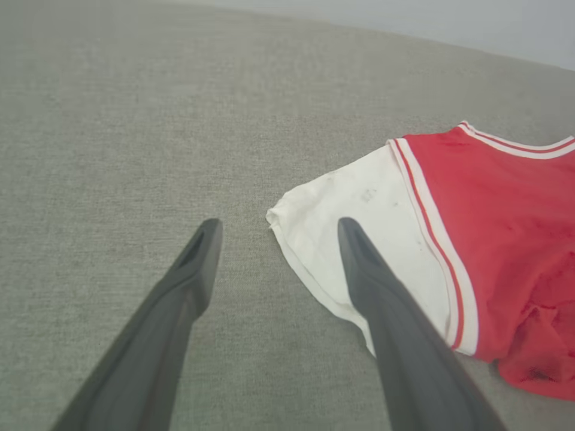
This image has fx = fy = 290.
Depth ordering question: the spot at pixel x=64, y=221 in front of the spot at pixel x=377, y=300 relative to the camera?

Nope.

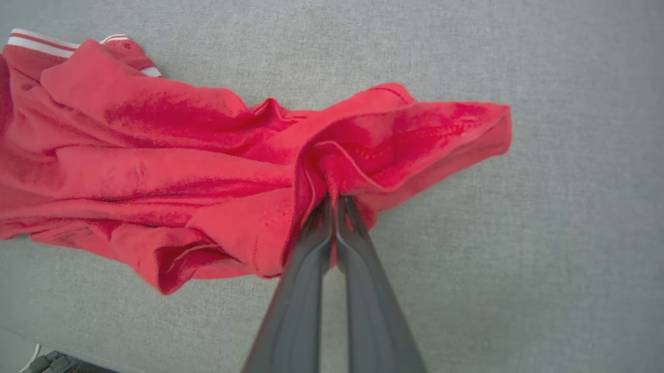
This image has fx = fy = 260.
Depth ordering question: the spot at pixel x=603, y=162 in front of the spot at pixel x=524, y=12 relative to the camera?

Yep.

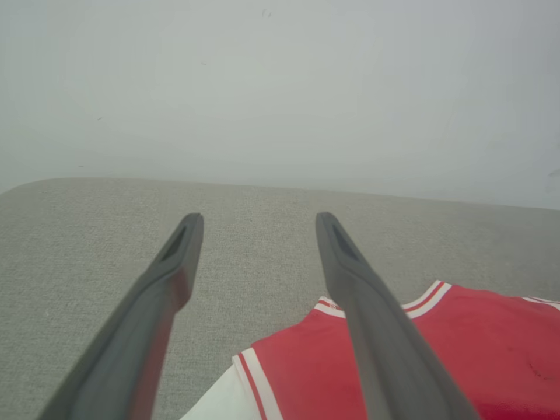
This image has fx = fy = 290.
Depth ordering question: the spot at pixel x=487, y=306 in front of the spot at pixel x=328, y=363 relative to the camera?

Nope.

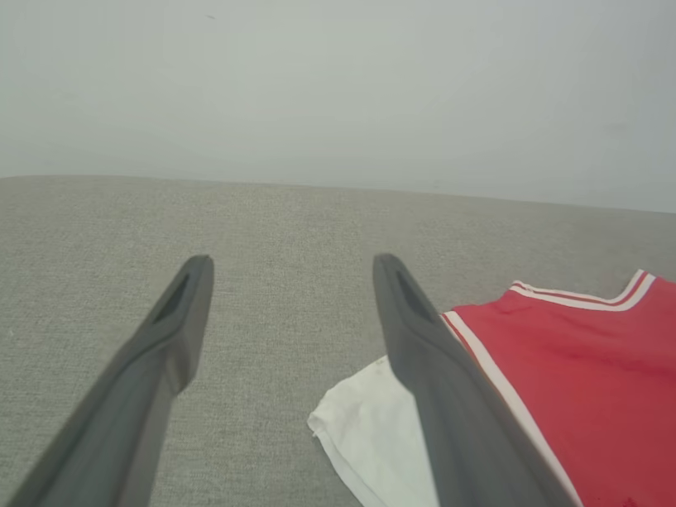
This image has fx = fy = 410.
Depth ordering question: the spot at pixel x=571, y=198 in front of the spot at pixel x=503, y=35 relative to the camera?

Nope.

